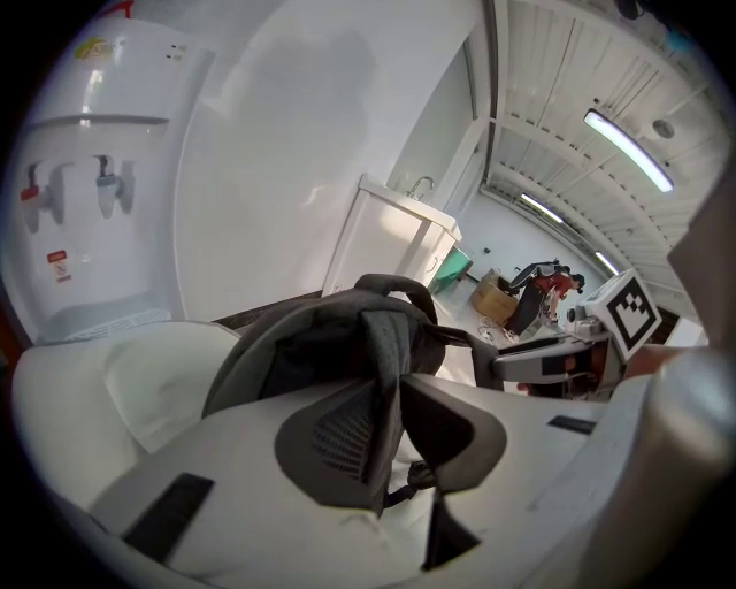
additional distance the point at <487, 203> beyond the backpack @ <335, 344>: 3.69 m
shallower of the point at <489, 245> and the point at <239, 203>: The point at <239, 203>
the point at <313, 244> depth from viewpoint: 0.80 m
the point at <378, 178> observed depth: 0.87 m
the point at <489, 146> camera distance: 2.32 m
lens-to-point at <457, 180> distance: 2.11 m
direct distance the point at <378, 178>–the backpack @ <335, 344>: 1.01 m
